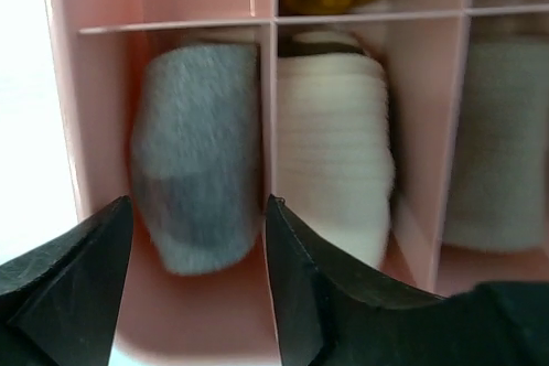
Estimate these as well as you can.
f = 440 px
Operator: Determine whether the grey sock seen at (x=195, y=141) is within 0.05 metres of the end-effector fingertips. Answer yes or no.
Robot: yes
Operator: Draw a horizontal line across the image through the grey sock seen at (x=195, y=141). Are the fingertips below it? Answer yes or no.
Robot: yes
